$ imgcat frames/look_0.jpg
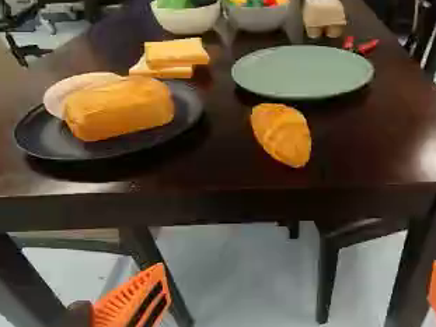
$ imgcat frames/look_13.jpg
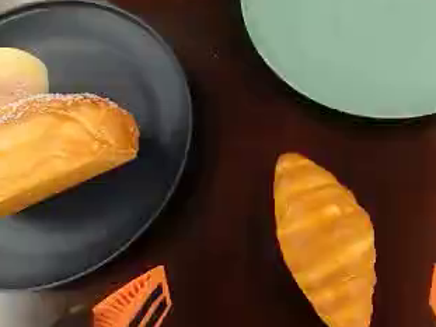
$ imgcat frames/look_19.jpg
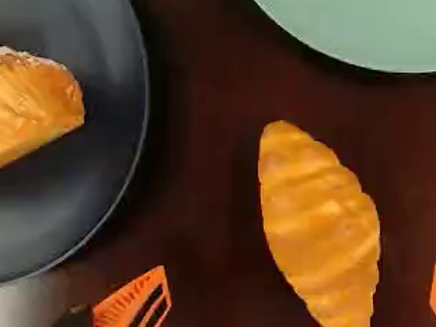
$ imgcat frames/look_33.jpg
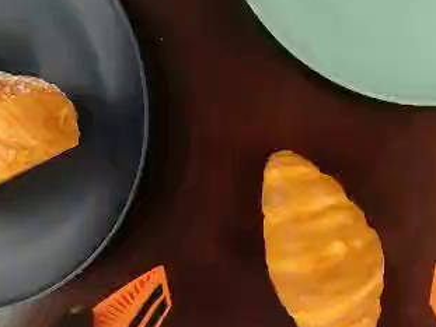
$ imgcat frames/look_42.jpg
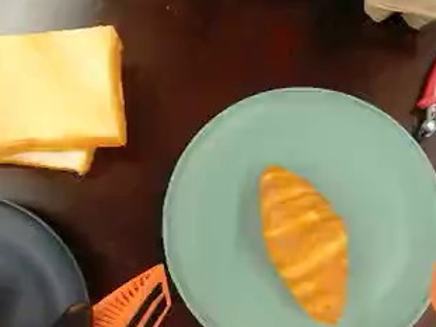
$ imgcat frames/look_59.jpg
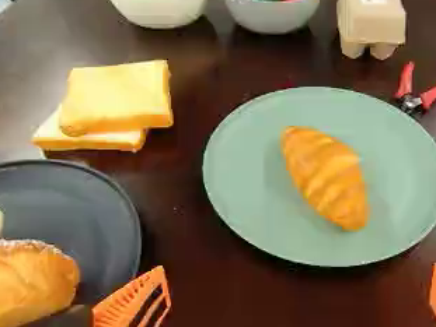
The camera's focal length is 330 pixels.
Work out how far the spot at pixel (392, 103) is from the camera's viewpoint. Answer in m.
0.427 m
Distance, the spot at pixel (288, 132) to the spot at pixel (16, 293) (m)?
0.266 m
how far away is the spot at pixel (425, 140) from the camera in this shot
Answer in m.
0.349 m
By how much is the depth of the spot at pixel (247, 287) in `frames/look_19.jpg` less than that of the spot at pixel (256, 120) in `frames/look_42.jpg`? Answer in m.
0.108 m
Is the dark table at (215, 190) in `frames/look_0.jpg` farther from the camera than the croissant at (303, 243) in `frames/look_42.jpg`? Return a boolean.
true
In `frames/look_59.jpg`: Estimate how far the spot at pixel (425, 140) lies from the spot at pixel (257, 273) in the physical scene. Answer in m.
0.247 m
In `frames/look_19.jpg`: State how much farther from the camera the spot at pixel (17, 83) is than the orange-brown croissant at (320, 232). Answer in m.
0.036 m
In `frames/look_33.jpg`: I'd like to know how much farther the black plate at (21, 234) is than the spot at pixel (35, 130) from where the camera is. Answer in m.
0.048 m
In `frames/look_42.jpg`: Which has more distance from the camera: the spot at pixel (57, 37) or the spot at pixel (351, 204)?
the spot at pixel (57, 37)
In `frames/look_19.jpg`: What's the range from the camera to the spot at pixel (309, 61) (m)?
0.227 m
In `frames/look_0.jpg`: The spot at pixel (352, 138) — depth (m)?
0.437 m
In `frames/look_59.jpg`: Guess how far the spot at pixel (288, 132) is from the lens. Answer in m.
0.360 m
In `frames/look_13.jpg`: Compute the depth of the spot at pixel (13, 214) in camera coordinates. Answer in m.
0.319 m
